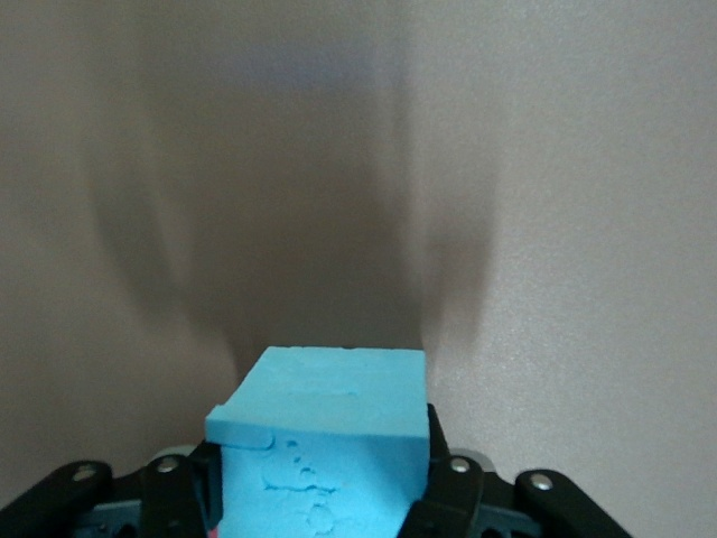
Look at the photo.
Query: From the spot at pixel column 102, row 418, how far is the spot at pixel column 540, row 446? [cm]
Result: It comes to 18.8cm.
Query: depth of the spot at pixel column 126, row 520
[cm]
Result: Depth: 10.3cm.
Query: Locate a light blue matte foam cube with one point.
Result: column 324, row 447
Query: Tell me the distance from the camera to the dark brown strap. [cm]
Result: There isn't a dark brown strap in this view.
